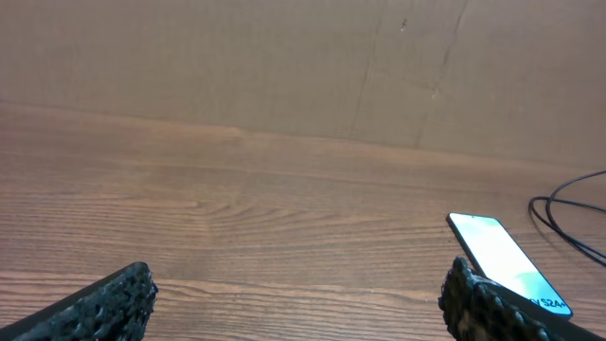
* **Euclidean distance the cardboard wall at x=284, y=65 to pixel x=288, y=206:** 28.7 centimetres.
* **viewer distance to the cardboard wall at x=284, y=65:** 56.9 centimetres.
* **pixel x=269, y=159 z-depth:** 52.0 centimetres.
